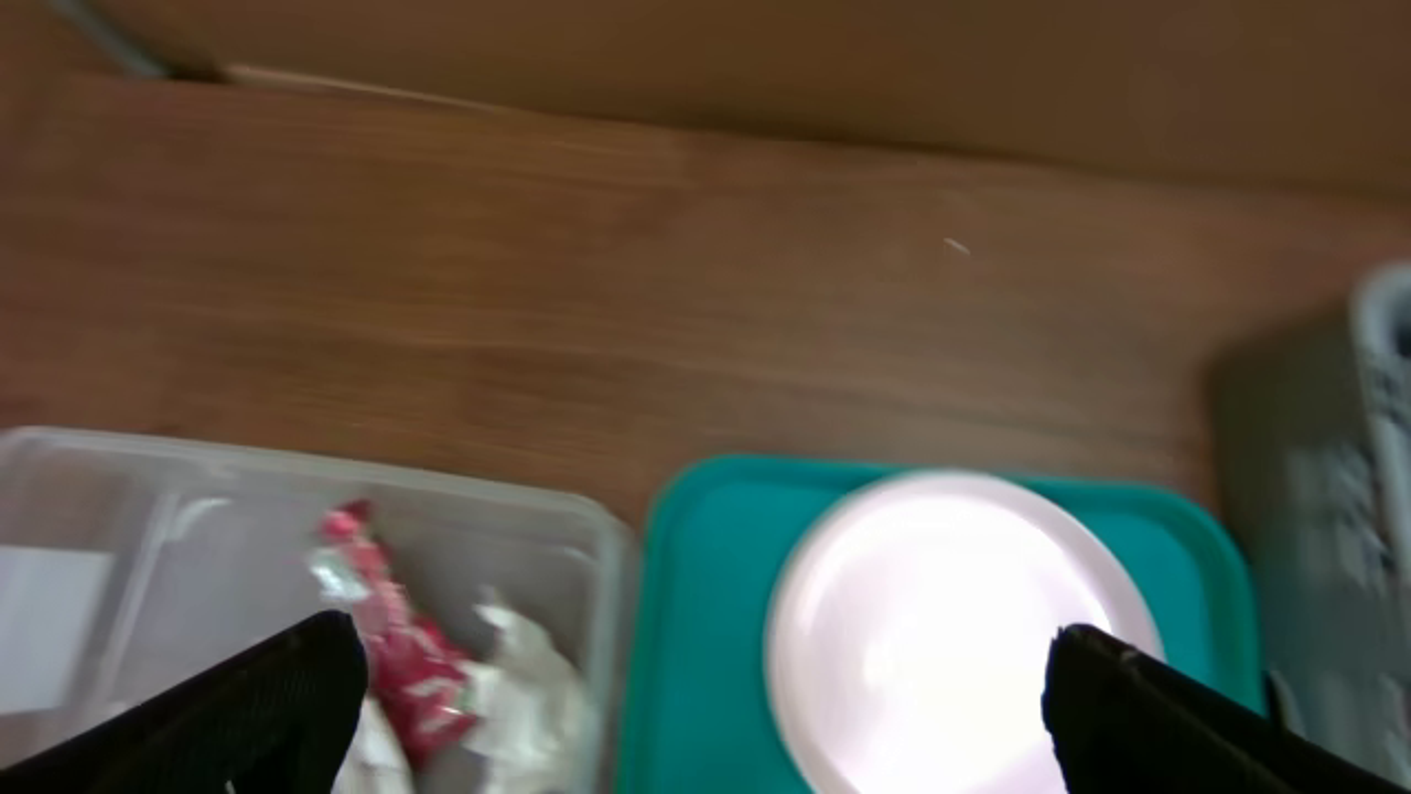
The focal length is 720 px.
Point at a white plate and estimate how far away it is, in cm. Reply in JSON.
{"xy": [949, 565], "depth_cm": 37.6}
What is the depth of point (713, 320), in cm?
44.2
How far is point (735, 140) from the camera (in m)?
0.479
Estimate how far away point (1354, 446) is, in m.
0.300
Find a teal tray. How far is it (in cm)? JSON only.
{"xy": [741, 506], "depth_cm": 40.4}
